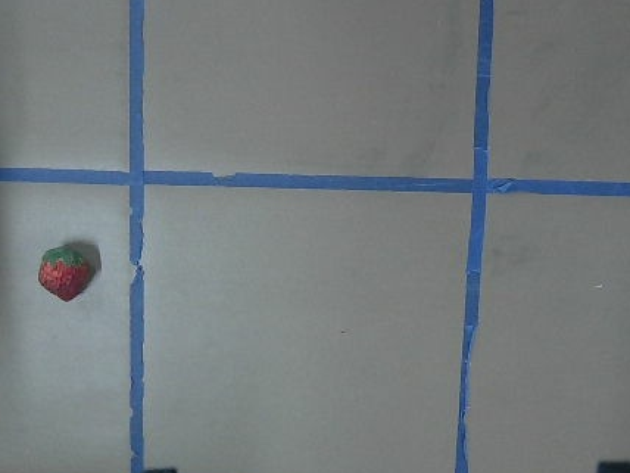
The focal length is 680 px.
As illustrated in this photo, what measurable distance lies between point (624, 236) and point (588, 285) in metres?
0.042

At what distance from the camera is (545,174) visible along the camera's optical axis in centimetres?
47.3

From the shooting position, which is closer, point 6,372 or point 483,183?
point 483,183

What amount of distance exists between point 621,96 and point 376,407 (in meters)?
0.279

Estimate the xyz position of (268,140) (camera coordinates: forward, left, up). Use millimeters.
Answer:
(480, 32, 67)

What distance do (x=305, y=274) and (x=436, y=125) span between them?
13.9 centimetres

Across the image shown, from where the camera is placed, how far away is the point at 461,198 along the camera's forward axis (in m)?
0.478

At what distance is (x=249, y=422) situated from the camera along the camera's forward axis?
0.507 meters

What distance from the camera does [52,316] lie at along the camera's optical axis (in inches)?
19.83

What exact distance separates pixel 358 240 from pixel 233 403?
0.151 m

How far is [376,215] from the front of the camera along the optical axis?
1.584 ft

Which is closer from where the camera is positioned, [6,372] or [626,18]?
[626,18]

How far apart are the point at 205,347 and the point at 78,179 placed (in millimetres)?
150

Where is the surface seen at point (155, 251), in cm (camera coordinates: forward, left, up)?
(49.4, 11.4, -1.1)

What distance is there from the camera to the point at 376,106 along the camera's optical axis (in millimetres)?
473

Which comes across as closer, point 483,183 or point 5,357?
point 483,183

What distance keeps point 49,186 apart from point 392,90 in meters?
0.252

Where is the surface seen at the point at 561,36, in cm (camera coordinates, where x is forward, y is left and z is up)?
(46.1, -16.8, 13.6)

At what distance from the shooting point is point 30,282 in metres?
0.501

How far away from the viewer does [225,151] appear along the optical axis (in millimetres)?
482

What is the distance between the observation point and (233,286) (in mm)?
494
